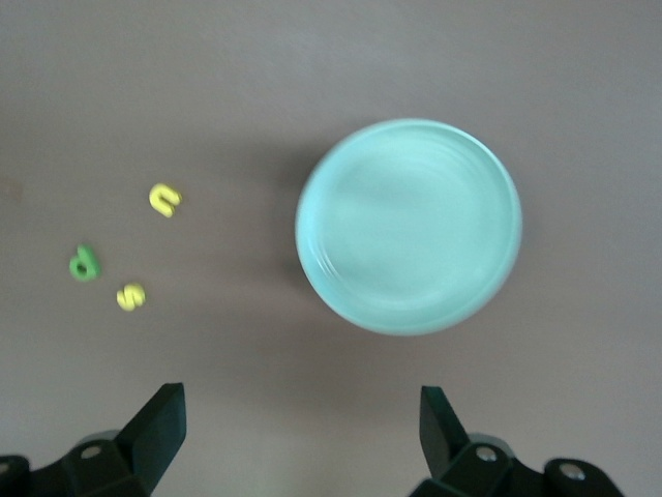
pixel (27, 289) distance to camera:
41.1 centimeters
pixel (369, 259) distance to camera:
38.7 centimeters
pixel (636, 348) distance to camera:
41.2 centimeters
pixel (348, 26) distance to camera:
32.7 centimeters
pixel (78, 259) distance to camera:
39.1 centimeters
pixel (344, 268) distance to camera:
38.9 centimeters
